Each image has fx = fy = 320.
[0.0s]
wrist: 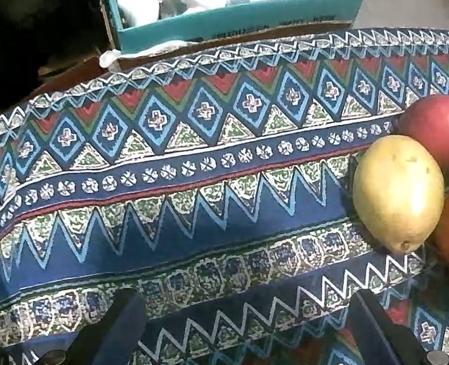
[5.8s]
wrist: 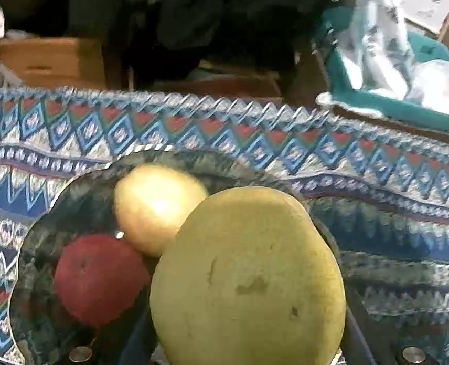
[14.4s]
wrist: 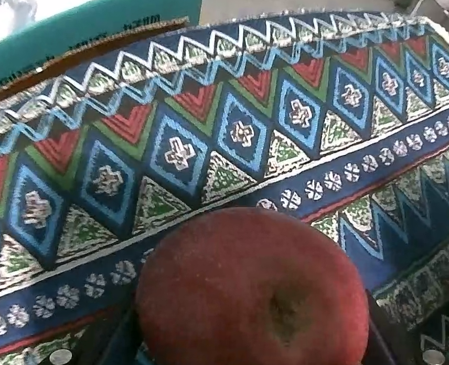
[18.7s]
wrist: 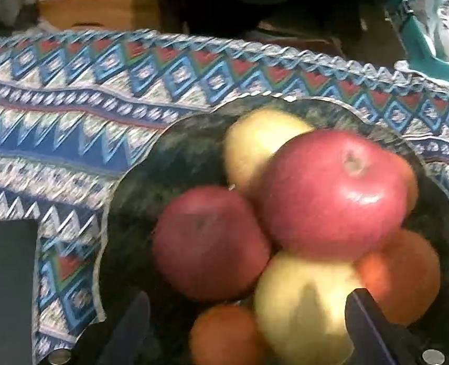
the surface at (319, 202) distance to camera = 13 cm
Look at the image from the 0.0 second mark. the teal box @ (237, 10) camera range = 35 cm
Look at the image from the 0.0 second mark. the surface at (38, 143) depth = 21 cm
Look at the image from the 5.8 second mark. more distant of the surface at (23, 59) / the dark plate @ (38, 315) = The surface at (23, 59)
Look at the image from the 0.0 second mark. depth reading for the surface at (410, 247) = 17 cm
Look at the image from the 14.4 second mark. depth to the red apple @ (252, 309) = 7 cm
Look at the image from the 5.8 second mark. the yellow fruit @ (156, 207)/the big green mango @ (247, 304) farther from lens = The yellow fruit
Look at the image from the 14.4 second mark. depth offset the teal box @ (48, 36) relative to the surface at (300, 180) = 6 cm
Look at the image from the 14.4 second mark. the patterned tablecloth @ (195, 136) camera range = 16 cm
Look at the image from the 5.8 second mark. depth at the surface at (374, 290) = 24 cm
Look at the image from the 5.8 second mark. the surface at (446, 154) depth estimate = 36 cm
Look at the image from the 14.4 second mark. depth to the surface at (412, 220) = 16 cm
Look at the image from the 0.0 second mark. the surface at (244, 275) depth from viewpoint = 19 cm
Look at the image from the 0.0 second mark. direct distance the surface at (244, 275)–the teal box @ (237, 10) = 31 cm
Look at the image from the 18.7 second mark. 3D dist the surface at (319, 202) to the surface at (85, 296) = 17 cm
